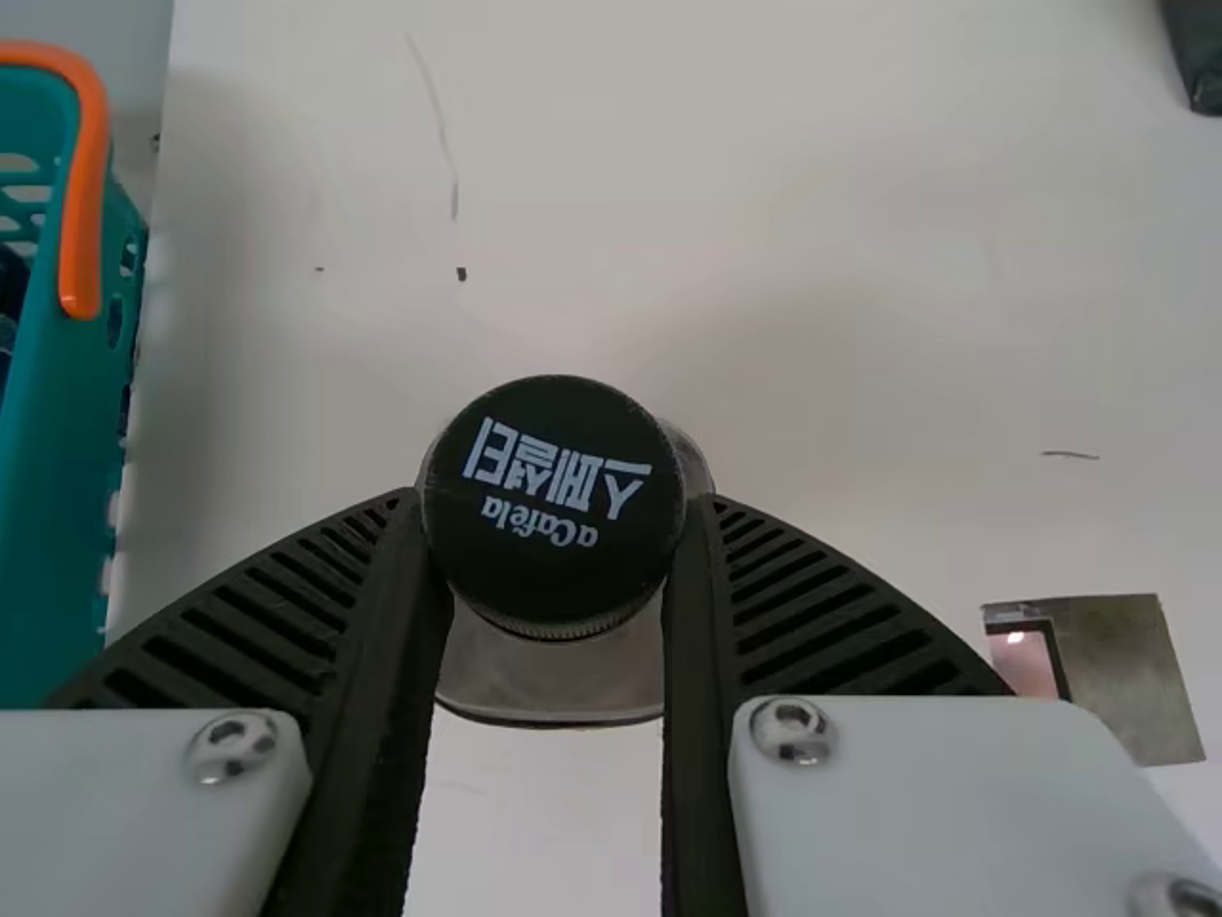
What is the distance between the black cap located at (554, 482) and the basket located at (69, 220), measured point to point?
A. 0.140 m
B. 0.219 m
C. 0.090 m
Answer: B. 0.219 m
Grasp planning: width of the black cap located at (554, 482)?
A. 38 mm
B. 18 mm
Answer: A. 38 mm
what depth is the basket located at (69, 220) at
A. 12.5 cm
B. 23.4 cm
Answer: B. 23.4 cm
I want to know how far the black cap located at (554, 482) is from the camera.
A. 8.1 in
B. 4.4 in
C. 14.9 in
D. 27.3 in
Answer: B. 4.4 in
